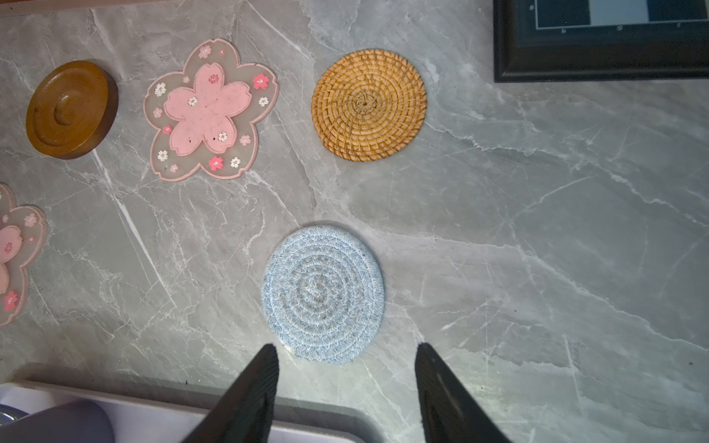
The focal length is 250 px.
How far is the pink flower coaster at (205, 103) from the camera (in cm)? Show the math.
Real size ~ 14.9 cm
Edge pixels: (181, 180), (230, 44)
Size in pixels = sqrt((230 - 181)**2 + (180 - 44)**2) = 145 px
Depth = focal length * real size / size in pixels = 250 * 14.9 / 145 = 25.7 cm
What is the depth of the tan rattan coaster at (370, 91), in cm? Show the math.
Real size ~ 10.6 cm
Edge pixels: (313, 119), (425, 91)
Size in pixels = sqrt((425 - 313)**2 + (119 - 91)**2) = 115 px
Depth = focal length * real size / size in pixels = 250 * 10.6 / 115 = 23.0 cm
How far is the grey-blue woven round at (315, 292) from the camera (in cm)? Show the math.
Real size ~ 10.5 cm
Edge pixels: (262, 285), (384, 301)
Size in pixels = sqrt((384 - 262)**2 + (301 - 285)**2) = 123 px
Depth = focal length * real size / size in pixels = 250 * 10.5 / 123 = 21.3 cm
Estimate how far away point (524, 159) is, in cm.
20.8
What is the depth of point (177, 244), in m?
0.243
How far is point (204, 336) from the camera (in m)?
0.225
